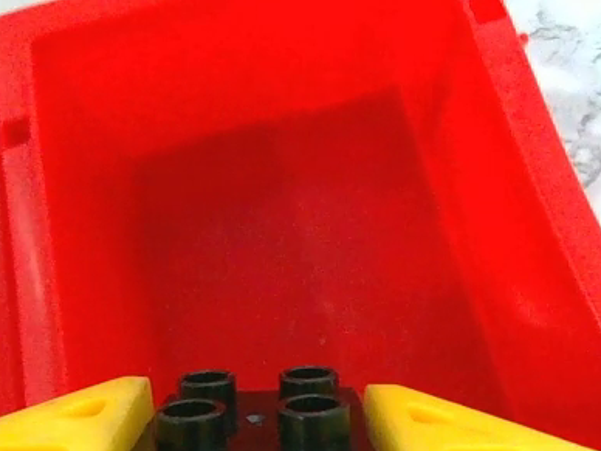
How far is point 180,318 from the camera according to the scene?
0.651 feet

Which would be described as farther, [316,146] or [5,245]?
[316,146]

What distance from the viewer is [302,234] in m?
0.204

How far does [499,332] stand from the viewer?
17.8 cm

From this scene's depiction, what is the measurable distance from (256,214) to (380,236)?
42 millimetres

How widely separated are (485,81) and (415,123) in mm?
72

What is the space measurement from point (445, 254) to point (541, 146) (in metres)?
0.075

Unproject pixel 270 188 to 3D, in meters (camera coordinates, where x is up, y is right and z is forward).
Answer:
(0.013, -0.010, 0.208)

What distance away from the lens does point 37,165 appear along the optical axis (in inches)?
5.20

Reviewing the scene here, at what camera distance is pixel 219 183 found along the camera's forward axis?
209mm

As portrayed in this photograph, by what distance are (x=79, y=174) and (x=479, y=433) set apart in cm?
11.7

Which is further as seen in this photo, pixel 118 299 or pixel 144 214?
pixel 144 214

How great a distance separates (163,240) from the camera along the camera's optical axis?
205 millimetres

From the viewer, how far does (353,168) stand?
0.208 metres

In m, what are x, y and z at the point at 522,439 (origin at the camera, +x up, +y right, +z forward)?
(-0.025, 0.026, 0.076)

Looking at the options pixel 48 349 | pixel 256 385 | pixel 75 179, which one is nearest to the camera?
pixel 48 349

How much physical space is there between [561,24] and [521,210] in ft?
0.389

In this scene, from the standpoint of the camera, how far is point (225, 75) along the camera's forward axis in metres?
0.176

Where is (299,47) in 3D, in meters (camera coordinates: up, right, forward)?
(0.051, 0.000, 0.172)

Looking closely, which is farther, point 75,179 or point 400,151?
point 400,151

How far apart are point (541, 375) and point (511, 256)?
3.0cm

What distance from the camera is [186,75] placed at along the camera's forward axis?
0.559 ft

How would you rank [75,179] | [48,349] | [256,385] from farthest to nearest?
[256,385] > [75,179] > [48,349]
